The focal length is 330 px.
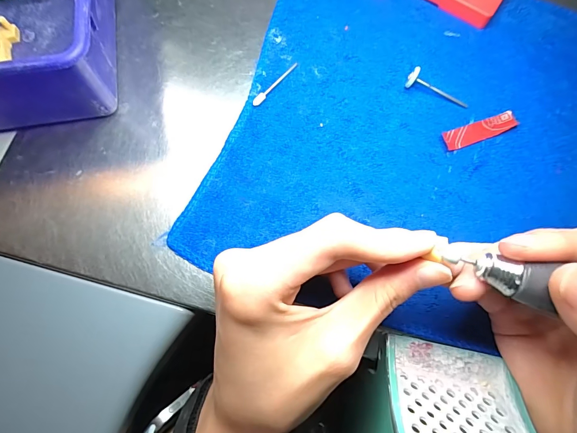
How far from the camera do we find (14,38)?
0.816ft

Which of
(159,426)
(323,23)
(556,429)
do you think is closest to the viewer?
(556,429)

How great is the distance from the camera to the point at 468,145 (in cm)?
23.3

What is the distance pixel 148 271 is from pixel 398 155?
0.608 feet

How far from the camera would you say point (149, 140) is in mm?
235

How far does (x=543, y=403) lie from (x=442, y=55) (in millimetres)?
236

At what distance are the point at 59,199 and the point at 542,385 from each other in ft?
1.019

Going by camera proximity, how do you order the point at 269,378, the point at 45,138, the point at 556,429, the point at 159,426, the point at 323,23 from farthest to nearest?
the point at 323,23 → the point at 45,138 → the point at 159,426 → the point at 556,429 → the point at 269,378

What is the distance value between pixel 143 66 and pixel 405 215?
0.722 feet

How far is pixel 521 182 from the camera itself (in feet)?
0.748

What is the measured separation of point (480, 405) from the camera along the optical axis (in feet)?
0.591

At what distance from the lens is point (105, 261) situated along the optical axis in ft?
0.710

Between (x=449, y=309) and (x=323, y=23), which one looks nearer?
(x=449, y=309)

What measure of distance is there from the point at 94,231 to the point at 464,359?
24.5 cm

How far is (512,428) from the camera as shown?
0.560 feet

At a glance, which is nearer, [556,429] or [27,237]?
[556,429]

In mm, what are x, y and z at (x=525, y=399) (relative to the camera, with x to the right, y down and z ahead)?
(128, 99, 180)

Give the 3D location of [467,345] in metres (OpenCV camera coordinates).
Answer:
(0.107, 0.077, 0.199)

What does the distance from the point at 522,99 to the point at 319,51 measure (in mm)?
154

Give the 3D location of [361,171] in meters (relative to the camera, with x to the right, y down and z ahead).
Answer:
(0.050, -0.031, 0.229)

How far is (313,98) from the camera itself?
242 mm

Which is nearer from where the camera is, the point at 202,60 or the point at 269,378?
the point at 269,378

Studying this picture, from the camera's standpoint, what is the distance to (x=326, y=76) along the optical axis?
0.247 m
